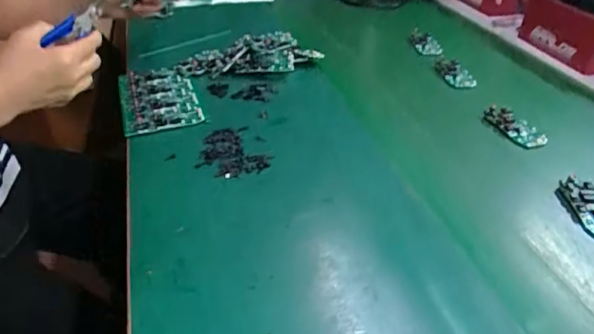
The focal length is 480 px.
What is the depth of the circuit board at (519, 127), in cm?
64.9
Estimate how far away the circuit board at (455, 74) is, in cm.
79.4
